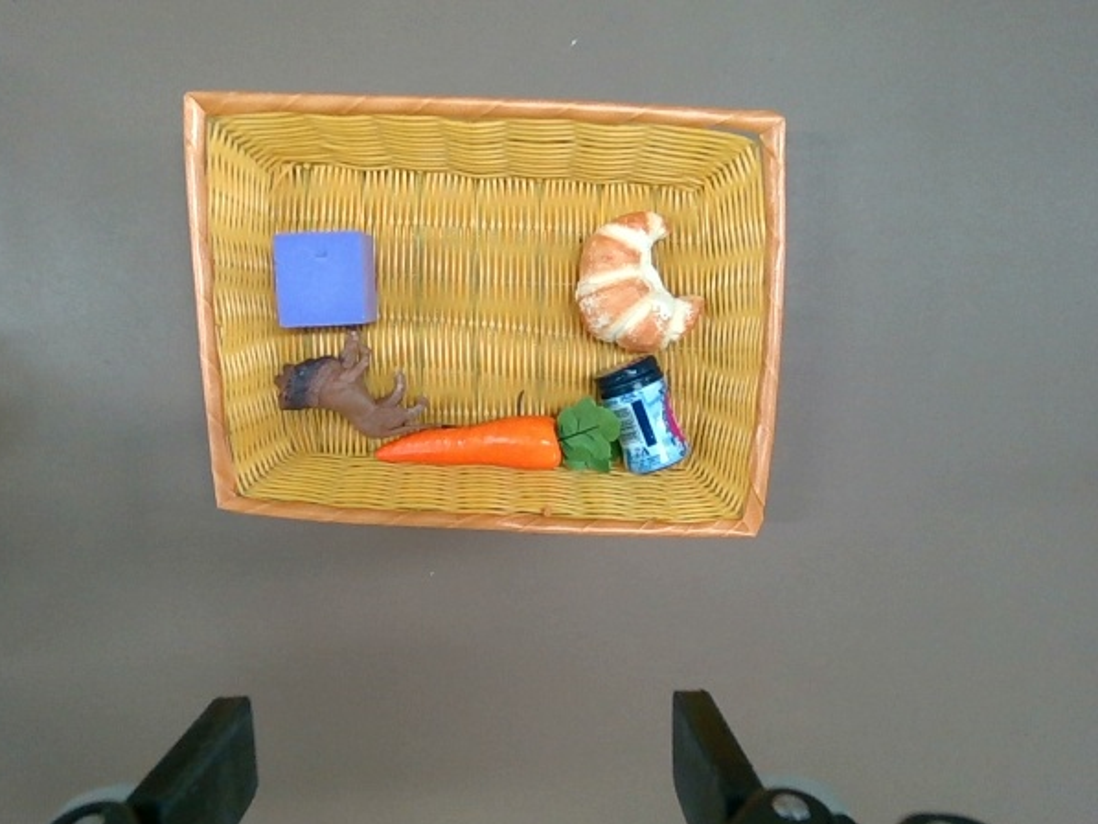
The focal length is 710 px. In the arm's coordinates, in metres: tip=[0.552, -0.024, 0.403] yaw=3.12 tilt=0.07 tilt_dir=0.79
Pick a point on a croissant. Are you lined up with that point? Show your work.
Croissant: pixel (629, 311)
Where the gripper would land: (519, 440)
Gap right in the image ≈ 0.078 m
Gap up in the image ≈ 0.093 m
Image right, in the arm's axes = (cos(yaw), sin(yaw)) = (cos(3.12), sin(3.12)) = (-1.000, 0.022)
Image up, in the arm's axes = (-sin(yaw), cos(yaw)) = (-0.022, -1.000)
Move = gap right × image right + gap up × image up = 0.078 × (-1.000, 0.022) + 0.093 × (-0.022, -1.000) = (-0.080, -0.091) m
New position = tip + move = (0.552, -0.024) + (-0.080, -0.091) = (0.472, -0.115) m
Distance to move = √((-0.080)² + (-0.091)²) = 0.121 m
Lined up (within 0.02 m)? 0.121 ≥ 0.02, so no
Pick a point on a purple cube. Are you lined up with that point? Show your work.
Purple cube: pixel (322, 267)
Where the gripper would land: (519, 440)
Gap right in the image ≈ -0.131 m
Gap up in the image ≈ 0.123 m
Image right, in the arm's axes = (cos(yaw), sin(yaw)) = (cos(3.12), sin(3.12)) = (-1.000, 0.022)
Image up, in the arm's axes = (-sin(yaw), cos(yaw)) = (-0.022, -1.000)
Move = gap right × image right + gap up × image up = -0.131 × (-1.000, 0.022) + 0.123 × (-0.022, -1.000) = (0.128, -0.126) m
New position = tip + move = (0.552, -0.024) + (0.128, -0.126) = (0.680, -0.150) m
Distance to move = √(0.128² + (-0.126)²) = 0.180 m
Lined up (within 0.02 m)? 0.180 ≥ 0.02, so no
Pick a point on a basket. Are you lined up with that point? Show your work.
Basket: pixel (479, 197)
Where the gripper would land: (519, 440)
Gap right in the image ≈ -0.030 m
Gap up in the image ≈ 0.177 m
Image right, in the arm's axes = (cos(yaw), sin(yaw)) = (cos(3.12), sin(3.12)) = (-1.000, 0.022)
Image up, in the arm's axes = (-sin(yaw), cos(yaw)) = (-0.022, -1.000)
Move = gap right × image right + gap up × image up = -0.030 × (-1.000, 0.022) + 0.177 × (-0.022, -1.000) = (0.026, -0.178) m
New position = tip + move = (0.552, -0.024) + (0.026, -0.178) = (0.578, -0.202) m
Distance to move = √(0.026² + (-0.178)²) = 0.180 m
Lined up (within 0.02 m)? 0.180 ≥ 0.02, so no
